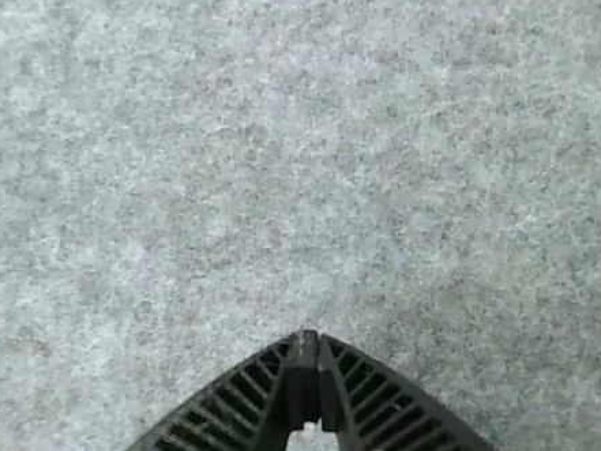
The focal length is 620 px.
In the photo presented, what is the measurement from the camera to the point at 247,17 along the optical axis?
0.518ft

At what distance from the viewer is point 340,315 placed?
140mm

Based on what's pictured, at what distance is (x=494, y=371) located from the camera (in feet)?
0.423

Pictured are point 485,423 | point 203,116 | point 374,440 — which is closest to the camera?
point 374,440

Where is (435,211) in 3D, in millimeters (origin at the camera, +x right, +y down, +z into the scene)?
(30, -3, 137)

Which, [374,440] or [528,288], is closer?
[374,440]

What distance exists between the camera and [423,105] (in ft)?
0.466

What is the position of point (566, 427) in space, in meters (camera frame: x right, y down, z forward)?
(0.055, 0.041, 0.123)

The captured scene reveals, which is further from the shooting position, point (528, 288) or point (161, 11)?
point (161, 11)

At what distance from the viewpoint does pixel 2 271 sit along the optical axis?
0.544 ft

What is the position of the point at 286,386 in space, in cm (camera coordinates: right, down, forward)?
(-0.3, 3.0, 11.5)

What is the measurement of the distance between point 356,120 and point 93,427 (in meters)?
0.097

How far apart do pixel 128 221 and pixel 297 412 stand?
69 millimetres

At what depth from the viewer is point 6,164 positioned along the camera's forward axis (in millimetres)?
171

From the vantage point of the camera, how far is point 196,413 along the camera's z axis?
0.102 metres

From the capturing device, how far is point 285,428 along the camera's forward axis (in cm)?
11.2

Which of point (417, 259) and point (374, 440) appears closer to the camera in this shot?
point (374, 440)

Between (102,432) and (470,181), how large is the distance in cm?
10.5

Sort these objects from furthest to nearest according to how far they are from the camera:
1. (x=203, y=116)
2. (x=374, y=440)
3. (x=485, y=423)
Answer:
(x=203, y=116) → (x=485, y=423) → (x=374, y=440)

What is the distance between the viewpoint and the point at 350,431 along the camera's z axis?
0.097 m

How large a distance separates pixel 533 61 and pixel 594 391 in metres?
0.072

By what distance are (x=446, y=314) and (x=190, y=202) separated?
0.220 ft

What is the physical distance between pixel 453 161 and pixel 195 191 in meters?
0.062
